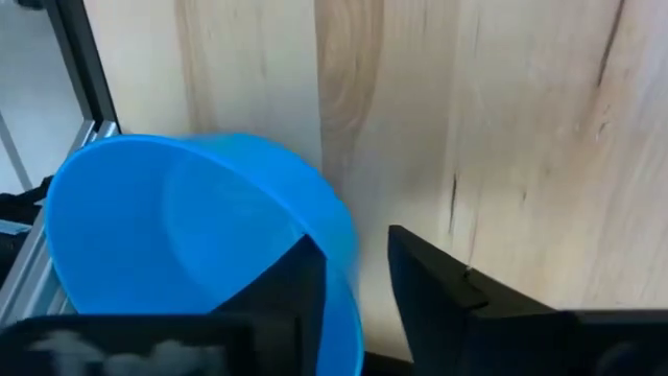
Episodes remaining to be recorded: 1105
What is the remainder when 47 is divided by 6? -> The remainder is 5.
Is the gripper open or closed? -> Open
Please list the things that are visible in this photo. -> Blue round container, wooden surface, black gripper fingers, metal frame
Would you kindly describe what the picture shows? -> The picture shows a tilted blue round container beside black gripper fingers above a pale wooden surface, with part of a metal frame at the left.
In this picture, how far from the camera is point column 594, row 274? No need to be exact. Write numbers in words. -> one hundred fifteen millimetres
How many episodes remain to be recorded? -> There are 1105 episodes remaining to be recorded.
